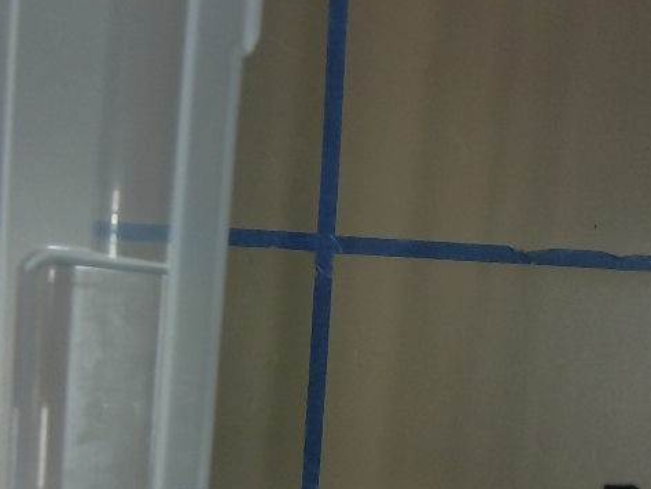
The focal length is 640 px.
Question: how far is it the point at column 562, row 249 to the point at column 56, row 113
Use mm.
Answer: approx. 285 millimetres

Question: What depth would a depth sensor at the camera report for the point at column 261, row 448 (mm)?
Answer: approx. 363 millimetres

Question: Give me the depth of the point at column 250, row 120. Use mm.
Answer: approx. 352 millimetres

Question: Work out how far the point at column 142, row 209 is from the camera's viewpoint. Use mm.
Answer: approx. 356 millimetres

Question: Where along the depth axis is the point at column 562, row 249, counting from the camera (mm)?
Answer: approx. 351 millimetres

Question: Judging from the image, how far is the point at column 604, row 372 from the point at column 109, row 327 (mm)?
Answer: approx. 281 millimetres

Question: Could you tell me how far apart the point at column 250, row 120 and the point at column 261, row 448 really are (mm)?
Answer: approx. 184 millimetres

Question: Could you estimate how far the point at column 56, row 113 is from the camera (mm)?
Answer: approx. 354 millimetres

